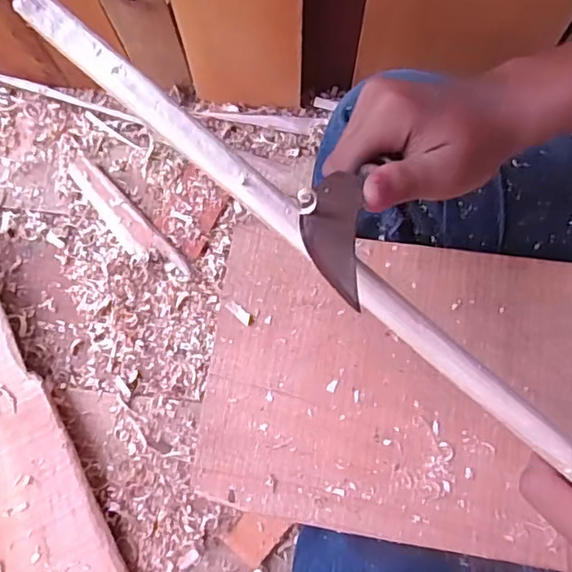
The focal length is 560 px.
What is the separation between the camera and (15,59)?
1.949ft

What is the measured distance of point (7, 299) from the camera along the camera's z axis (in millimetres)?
610

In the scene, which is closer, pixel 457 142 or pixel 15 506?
pixel 457 142

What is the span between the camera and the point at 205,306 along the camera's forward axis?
60.0 cm

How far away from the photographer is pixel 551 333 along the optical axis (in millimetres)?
387

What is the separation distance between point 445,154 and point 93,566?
1.610 feet

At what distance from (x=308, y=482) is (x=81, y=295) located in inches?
13.74

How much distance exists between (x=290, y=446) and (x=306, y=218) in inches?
8.33

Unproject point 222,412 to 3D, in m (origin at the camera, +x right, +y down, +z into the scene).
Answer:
(-0.044, 0.088, 0.393)

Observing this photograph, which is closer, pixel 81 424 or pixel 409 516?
pixel 409 516

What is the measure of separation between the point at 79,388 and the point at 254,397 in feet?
0.894

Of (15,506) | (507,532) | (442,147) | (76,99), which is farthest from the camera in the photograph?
(76,99)

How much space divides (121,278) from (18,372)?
135mm

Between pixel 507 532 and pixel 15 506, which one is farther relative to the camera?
pixel 15 506

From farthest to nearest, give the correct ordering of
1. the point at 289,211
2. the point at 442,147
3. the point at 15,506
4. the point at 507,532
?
1. the point at 15,506
2. the point at 507,532
3. the point at 442,147
4. the point at 289,211

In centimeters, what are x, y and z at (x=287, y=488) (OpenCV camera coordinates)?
(0.1, 13.5, 37.9)

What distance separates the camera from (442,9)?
1.447 ft

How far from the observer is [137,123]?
2.043 ft

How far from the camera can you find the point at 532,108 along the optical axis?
0.294 m

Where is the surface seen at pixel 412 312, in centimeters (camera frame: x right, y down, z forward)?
(5.1, 1.1, 22.8)

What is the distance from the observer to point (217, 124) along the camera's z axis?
63.0cm

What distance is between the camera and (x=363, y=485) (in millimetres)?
375

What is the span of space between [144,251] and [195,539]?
29.3 cm
